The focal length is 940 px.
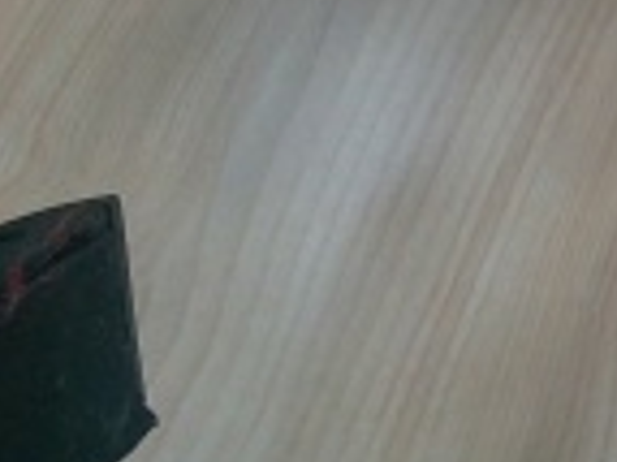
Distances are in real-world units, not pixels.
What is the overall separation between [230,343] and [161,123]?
6.7 centimetres

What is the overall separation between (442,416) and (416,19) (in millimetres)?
112

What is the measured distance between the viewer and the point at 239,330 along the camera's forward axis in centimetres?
23.5

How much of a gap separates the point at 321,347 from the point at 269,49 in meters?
0.088

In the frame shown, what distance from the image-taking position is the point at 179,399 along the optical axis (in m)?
0.231

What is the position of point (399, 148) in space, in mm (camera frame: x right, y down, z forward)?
(24, -22, 246)

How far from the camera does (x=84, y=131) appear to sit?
0.879ft

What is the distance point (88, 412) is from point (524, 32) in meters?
0.196

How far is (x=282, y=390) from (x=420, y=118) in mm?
79

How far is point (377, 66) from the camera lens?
0.258 meters

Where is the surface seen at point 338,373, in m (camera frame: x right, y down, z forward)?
(0.008, 0.033, 0.225)

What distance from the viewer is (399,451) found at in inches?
8.45

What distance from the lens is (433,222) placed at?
0.235 metres

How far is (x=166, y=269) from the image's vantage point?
9.67 inches

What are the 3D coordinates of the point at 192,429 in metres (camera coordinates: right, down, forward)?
(-0.026, 0.046, 0.227)

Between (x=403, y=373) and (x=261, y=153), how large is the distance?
7.2 centimetres

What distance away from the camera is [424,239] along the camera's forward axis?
0.768 feet

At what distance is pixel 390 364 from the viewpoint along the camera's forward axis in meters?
0.223
